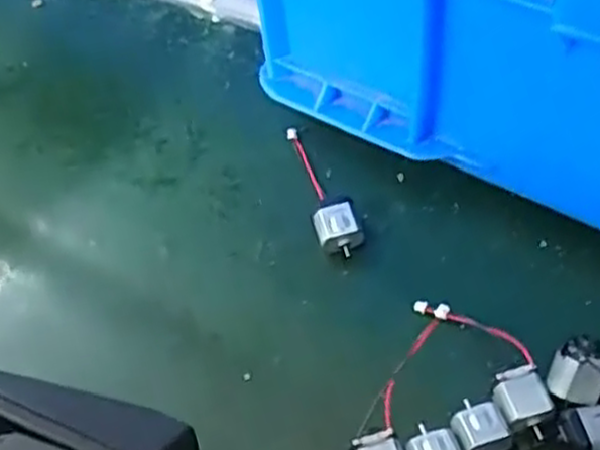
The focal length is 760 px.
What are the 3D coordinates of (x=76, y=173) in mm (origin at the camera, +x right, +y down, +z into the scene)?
(-118, -27, 406)

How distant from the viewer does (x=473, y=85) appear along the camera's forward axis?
12.27 inches

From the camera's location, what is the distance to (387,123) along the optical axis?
0.357 m

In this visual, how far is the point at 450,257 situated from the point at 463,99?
0.069 metres

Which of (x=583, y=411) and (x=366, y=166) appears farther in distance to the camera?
(x=366, y=166)

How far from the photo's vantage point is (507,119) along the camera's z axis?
1.031 ft

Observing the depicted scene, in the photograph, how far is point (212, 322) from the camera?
0.332m

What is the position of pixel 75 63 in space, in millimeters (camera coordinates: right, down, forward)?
(-133, -96, 464)

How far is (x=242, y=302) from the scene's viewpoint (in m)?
0.337

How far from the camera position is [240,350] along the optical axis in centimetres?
32.1

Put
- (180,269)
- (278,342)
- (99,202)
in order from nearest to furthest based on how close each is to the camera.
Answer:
(278,342)
(180,269)
(99,202)

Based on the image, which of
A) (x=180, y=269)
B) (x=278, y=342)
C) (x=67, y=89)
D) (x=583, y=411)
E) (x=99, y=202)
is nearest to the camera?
(x=583, y=411)

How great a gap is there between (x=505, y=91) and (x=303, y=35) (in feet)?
0.342

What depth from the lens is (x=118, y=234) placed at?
37.5 cm

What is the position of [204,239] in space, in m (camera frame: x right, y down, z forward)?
(-0.045, 0.007, 0.362)

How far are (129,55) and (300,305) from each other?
0.206 m

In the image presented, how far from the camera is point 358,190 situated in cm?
36.5

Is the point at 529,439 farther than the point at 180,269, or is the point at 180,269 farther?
the point at 180,269

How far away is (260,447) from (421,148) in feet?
0.488

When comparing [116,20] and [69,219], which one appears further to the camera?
[116,20]

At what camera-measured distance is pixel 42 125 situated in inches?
17.15

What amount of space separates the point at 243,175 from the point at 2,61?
0.587 feet

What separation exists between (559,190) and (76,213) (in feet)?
0.765
